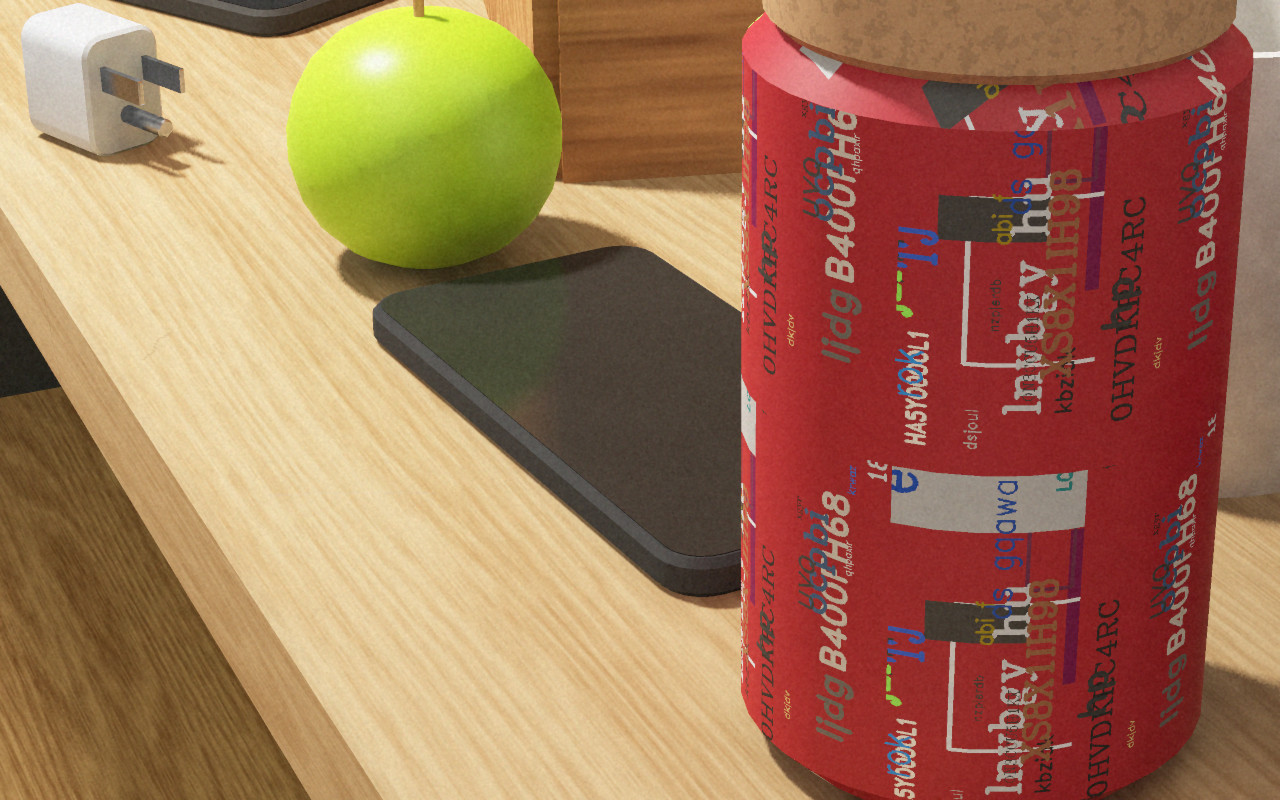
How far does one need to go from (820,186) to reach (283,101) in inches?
15.02

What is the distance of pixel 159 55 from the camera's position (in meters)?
0.81

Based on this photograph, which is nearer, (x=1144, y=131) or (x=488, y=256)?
(x=1144, y=131)

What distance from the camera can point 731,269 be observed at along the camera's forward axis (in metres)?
0.66

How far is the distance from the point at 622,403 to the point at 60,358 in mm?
161

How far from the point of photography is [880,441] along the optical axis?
42.5 centimetres

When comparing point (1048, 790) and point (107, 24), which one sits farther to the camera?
point (107, 24)

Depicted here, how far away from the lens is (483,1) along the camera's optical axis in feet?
2.80

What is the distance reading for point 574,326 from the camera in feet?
2.01

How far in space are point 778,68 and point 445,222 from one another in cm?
22.7

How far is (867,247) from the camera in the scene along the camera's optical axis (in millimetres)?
413

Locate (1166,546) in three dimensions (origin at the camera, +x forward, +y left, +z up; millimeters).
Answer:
(438, -80, -22)

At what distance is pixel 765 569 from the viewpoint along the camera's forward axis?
0.45 meters

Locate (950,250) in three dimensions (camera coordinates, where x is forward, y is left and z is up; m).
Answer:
(0.408, -0.044, 0.021)

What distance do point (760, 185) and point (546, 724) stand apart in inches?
4.22

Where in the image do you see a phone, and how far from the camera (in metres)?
[599,396], 0.580 metres

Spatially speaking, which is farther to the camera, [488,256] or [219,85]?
[219,85]

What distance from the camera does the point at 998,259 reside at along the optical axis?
407 mm
